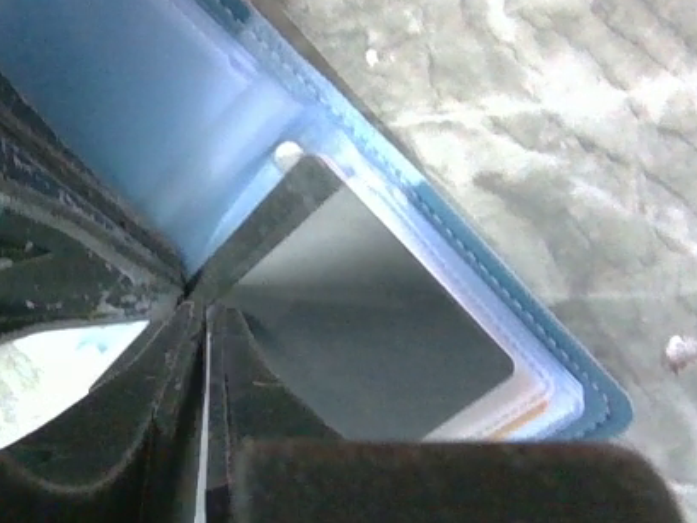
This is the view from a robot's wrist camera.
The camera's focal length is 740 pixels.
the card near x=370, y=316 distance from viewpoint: 14.8 cm
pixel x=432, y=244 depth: 14.2 cm
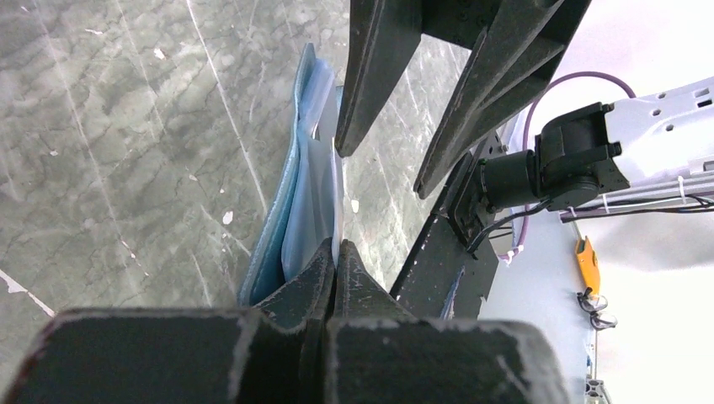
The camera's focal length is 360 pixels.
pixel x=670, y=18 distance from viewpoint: 48.9 cm
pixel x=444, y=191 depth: 39.1 cm
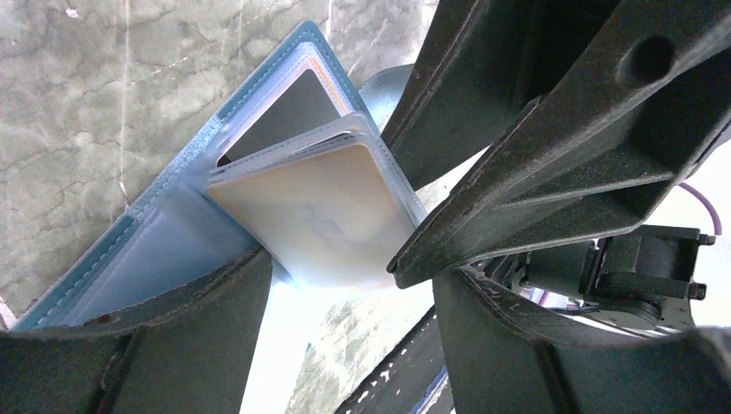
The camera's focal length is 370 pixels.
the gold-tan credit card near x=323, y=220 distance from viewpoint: 12.8 cm
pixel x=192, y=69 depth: 12.1 cm
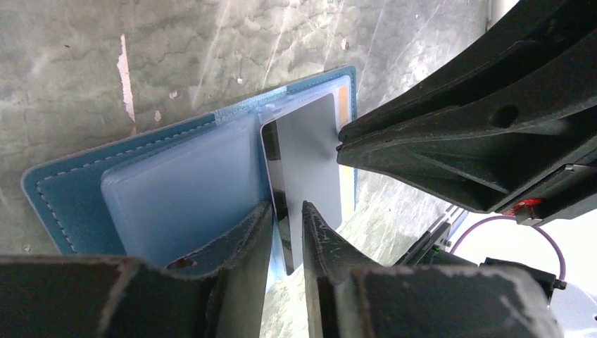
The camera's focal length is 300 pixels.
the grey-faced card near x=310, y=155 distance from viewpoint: 15.7 cm
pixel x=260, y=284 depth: 12.9 cm
